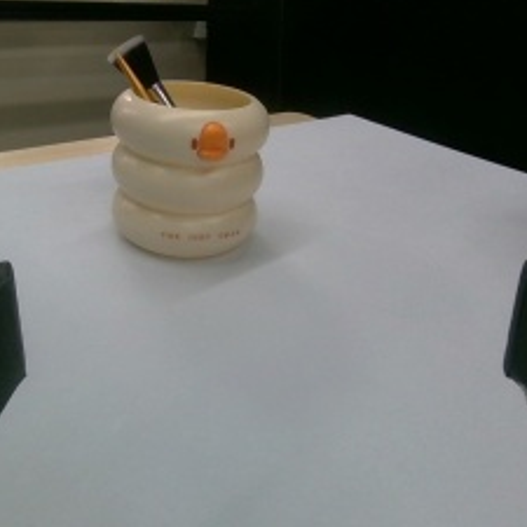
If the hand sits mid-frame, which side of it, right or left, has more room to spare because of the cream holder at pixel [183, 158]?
right
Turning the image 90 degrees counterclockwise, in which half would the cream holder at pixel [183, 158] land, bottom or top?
bottom
